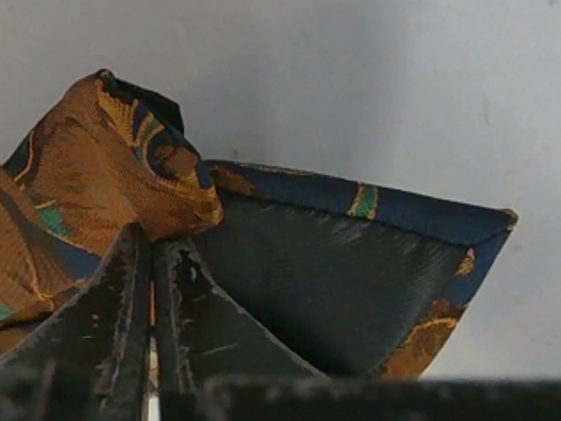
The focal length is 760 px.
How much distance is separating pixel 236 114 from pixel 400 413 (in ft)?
0.529

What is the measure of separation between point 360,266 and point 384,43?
0.058 m

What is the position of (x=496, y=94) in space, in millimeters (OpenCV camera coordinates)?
(48, -27, 181)

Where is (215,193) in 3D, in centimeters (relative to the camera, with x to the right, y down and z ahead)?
(-1.3, -0.3, 15.2)

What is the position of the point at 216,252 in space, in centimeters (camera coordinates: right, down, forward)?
(-1.3, 0.8, 15.2)

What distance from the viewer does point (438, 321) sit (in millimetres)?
154

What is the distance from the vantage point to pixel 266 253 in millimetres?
151

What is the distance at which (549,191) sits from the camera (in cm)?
18.8

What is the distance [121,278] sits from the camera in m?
0.110

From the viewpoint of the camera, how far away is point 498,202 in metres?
0.191

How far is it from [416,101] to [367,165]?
2.0 cm

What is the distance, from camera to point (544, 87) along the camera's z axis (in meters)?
0.179

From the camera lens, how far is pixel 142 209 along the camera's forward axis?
151mm

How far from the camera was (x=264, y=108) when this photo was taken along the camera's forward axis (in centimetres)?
19.0

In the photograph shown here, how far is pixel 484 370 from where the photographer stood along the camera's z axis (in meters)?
0.209

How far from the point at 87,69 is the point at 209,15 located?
36 mm

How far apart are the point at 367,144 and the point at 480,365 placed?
6.6 centimetres

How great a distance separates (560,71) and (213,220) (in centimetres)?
8.5
